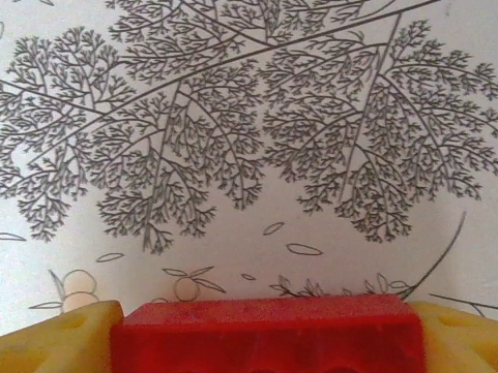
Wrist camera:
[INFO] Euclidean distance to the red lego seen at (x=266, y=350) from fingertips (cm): 1.0
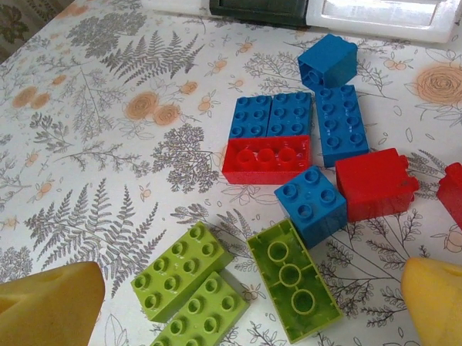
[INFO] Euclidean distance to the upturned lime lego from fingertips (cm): 9.3
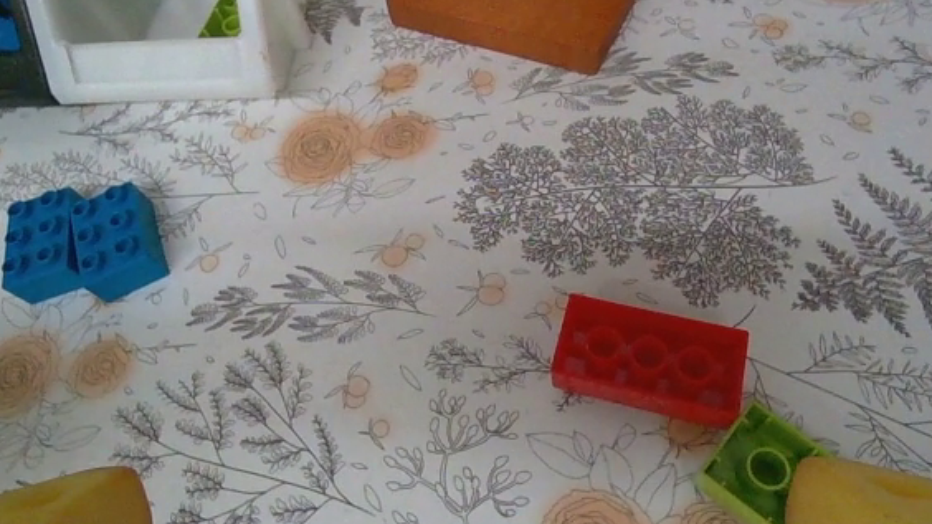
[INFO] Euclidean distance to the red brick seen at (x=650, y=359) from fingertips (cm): 15.0
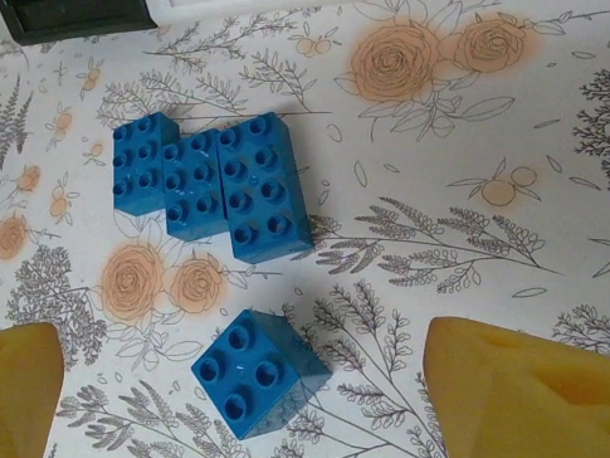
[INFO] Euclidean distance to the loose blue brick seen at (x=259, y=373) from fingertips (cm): 8.7
